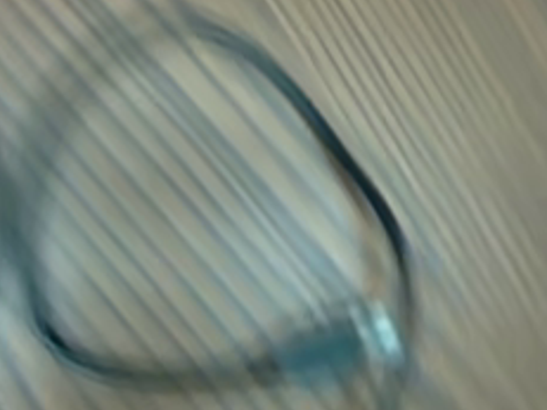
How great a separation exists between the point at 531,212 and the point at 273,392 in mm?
108

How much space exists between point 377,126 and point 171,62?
0.070 meters

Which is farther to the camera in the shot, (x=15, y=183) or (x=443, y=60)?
(x=443, y=60)

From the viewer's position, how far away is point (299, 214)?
9.85 inches

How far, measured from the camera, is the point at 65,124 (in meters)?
0.240

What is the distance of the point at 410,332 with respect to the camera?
0.254 m

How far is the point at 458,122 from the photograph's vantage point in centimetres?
26.1

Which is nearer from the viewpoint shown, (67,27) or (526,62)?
(67,27)

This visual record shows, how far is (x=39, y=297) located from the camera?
0.774ft

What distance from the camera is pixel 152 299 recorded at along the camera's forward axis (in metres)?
0.241

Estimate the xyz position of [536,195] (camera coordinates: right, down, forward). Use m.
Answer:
(0.092, -0.003, 0.264)

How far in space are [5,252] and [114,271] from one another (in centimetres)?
3.3

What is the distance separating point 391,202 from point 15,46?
0.129 meters

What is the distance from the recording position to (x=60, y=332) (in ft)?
0.775

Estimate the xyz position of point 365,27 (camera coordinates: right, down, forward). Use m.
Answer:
(0.031, -0.059, 0.257)

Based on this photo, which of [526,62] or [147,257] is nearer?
[147,257]

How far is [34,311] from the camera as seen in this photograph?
23.6cm

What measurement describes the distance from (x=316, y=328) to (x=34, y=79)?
0.118 m

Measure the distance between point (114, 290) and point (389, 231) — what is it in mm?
91

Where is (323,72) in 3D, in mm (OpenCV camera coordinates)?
(17, -44, 254)

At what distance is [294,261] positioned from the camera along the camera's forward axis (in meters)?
0.249
